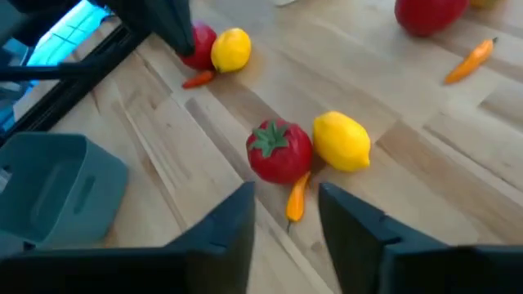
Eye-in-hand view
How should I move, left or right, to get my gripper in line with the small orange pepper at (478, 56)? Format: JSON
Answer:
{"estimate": "right"}
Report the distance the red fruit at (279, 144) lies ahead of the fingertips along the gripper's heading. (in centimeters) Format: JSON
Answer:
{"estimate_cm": 13.6}
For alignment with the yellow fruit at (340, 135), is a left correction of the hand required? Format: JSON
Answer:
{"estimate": false}
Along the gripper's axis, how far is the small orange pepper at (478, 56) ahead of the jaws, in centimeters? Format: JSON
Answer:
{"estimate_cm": 18.1}
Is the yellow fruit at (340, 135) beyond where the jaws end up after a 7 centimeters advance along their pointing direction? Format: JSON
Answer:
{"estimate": true}
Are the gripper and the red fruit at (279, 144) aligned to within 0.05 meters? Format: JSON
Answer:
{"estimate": true}
